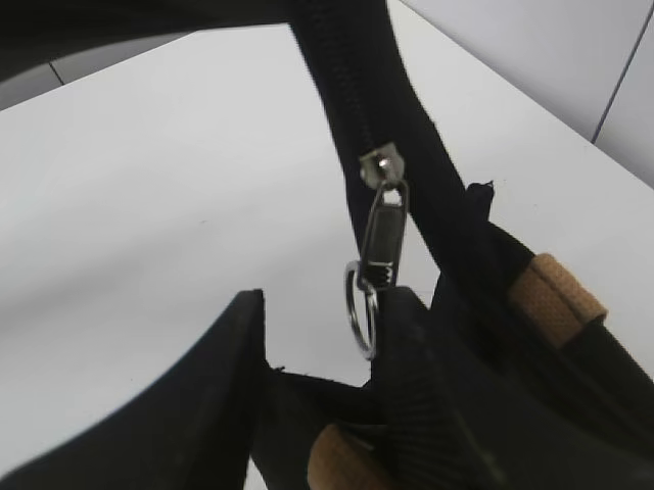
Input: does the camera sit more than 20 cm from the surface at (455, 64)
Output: yes
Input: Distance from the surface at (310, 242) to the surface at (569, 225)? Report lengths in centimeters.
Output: Around 19.0 cm, point to point.
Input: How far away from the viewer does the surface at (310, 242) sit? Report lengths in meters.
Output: Around 0.392 m.
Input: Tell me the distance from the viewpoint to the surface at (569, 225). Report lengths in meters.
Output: The depth is 0.360 m.
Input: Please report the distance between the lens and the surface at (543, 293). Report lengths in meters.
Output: The surface at (543, 293) sits about 0.159 m away.
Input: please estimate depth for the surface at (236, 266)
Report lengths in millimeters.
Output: 387 mm.
